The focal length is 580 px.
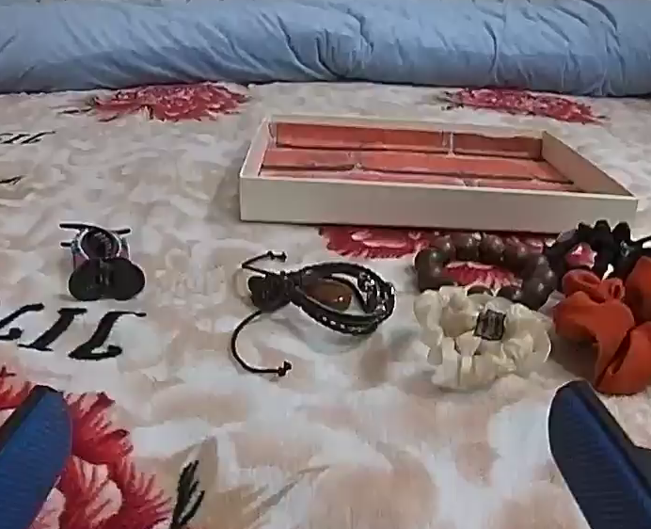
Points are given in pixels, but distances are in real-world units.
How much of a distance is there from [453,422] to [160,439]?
128 millimetres

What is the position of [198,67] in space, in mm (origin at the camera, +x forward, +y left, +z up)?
(978, 226, 350)

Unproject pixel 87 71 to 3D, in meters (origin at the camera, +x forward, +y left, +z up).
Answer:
(0.952, 0.431, 0.347)

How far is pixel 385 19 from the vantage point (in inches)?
40.65

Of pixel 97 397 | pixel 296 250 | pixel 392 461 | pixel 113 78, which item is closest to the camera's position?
pixel 392 461

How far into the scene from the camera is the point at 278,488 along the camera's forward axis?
0.700ft

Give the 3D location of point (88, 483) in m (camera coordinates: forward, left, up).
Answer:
(0.205, 0.092, -0.088)

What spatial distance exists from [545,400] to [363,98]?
72.4 cm

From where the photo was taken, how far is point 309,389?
0.901ft

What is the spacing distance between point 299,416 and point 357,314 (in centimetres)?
7.8

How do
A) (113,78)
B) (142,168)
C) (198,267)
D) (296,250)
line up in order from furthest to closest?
(113,78), (142,168), (296,250), (198,267)

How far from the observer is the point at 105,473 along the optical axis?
0.694 feet

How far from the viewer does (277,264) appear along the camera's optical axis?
0.394m

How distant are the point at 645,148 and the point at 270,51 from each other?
2.131 feet

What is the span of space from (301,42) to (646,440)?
91.6 centimetres

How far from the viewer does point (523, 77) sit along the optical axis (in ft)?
3.346

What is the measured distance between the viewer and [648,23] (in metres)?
1.007

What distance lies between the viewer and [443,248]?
1.310ft

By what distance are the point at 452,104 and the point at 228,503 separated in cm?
80.2

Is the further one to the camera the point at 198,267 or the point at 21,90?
the point at 21,90

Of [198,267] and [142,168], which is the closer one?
[198,267]

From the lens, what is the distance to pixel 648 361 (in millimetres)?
261
